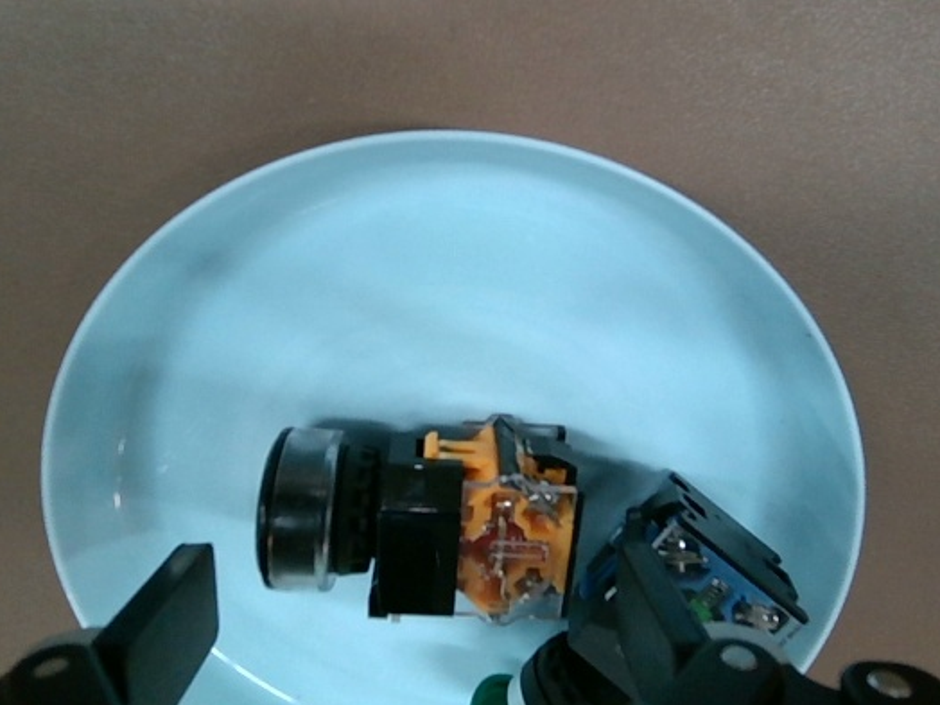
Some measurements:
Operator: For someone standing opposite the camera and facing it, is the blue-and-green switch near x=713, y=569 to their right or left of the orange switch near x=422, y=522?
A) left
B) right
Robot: A) left
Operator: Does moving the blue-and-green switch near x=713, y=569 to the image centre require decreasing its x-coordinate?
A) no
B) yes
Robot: B) yes
